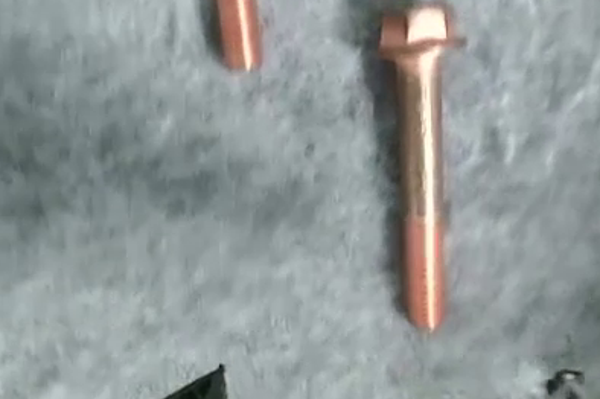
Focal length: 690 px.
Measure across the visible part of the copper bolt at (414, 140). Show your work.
Actual span ≈ 6.2 cm
Edges: (405, 282), (424, 7)
Apparent span = √((424 − 405)² + (282 − 7)²) = 276 px
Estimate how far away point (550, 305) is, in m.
0.172
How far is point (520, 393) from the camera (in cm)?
18.0
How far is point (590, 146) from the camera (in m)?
0.159
